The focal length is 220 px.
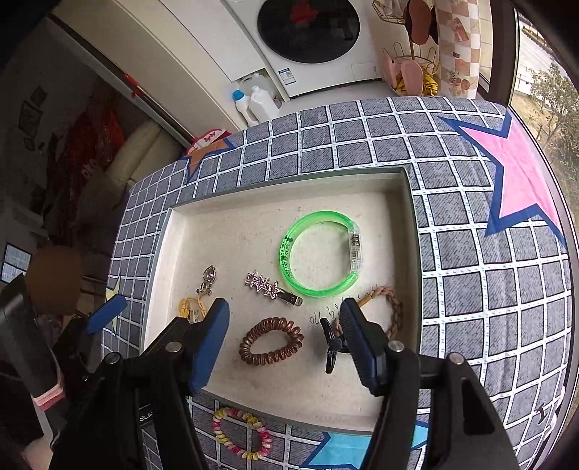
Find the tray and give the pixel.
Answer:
(412, 253)

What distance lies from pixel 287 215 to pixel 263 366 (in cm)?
15.1

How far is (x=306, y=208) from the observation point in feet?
0.728

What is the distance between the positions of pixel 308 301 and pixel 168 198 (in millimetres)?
310

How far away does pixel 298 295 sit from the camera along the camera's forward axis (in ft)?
0.636

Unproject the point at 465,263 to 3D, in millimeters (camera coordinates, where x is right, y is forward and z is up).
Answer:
(153, 141, -14)

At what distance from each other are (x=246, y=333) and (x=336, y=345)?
0.095 meters

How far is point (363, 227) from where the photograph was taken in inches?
7.49

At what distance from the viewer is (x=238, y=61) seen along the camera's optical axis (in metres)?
0.905

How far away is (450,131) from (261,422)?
37.5cm

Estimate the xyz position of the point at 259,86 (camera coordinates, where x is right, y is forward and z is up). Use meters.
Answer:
(-0.138, 1.045, 0.932)

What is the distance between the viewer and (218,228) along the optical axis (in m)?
0.267

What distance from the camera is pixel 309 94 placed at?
1122mm

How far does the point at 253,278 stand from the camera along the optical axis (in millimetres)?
216

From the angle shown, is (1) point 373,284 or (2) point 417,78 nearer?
(1) point 373,284

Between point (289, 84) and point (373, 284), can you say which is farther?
point (289, 84)

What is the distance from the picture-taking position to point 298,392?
165 mm

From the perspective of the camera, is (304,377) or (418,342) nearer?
(418,342)
